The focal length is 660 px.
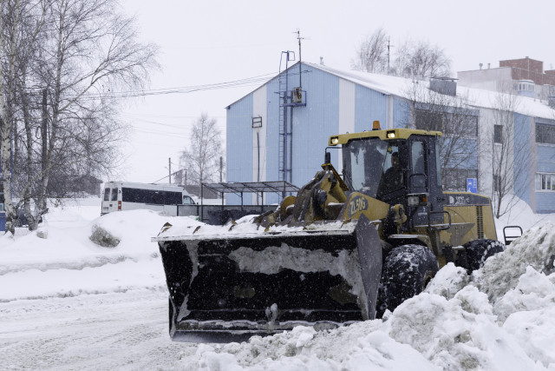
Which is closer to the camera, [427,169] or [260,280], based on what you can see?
[260,280]

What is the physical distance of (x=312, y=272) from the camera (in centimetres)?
604

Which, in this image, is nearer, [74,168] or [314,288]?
[314,288]

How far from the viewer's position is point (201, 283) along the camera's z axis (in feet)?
20.9

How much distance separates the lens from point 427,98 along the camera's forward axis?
92.8 ft

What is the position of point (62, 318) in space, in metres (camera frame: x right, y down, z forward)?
(-2.82, 1.74, 8.65)

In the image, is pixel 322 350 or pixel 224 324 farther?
pixel 224 324

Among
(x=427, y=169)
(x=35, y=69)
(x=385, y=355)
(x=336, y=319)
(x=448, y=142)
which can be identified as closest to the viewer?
(x=385, y=355)

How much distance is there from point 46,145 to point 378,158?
12.8 m

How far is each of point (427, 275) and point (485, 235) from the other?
3.52 metres

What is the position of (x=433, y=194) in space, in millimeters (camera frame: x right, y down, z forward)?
(1860, 104, 7871)

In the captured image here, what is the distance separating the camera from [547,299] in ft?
15.8

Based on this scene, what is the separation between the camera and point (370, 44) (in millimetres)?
55156

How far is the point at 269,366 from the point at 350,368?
49 centimetres

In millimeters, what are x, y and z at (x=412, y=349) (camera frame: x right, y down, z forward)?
(798, 970, 3900)

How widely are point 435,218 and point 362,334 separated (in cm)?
370

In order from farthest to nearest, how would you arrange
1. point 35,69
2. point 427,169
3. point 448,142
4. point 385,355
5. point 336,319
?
point 448,142, point 35,69, point 427,169, point 336,319, point 385,355

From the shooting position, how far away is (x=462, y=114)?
27406 millimetres

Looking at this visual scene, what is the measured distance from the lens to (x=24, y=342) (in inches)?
274

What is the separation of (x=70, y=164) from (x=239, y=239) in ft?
41.9

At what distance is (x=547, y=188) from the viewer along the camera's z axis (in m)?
38.8

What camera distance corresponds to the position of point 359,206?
6.53m

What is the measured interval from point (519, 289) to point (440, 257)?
2555mm
